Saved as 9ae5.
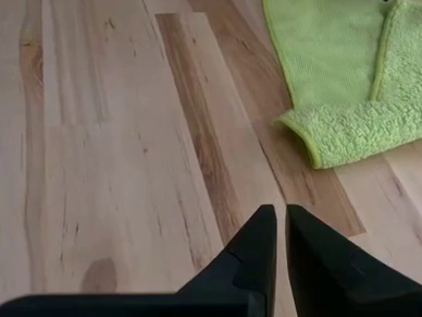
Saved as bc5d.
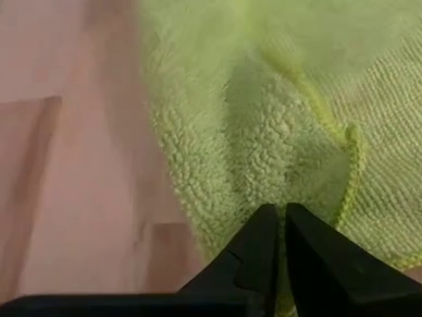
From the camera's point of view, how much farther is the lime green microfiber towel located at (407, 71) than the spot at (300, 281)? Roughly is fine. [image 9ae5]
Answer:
222 mm.
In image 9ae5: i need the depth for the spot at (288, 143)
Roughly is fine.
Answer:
245 mm.
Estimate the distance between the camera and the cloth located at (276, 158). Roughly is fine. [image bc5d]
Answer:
115 mm.
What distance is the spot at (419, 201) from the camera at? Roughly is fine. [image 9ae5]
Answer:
226 mm.
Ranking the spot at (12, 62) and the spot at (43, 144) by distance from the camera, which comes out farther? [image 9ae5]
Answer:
The spot at (12, 62).
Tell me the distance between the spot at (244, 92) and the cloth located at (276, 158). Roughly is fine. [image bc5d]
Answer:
30 mm.
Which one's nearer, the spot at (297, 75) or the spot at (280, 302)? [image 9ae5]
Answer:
The spot at (280, 302).
